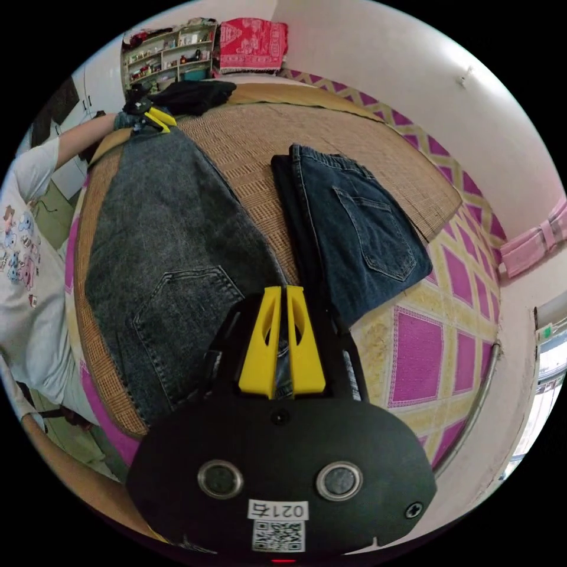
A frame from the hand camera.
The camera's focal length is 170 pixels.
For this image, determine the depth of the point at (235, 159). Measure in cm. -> about 30cm
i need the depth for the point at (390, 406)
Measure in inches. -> about 8in
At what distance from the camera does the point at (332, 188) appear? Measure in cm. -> about 25cm
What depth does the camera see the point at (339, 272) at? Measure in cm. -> about 21cm
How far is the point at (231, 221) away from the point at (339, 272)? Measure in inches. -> about 7in
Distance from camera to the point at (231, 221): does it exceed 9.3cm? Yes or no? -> yes
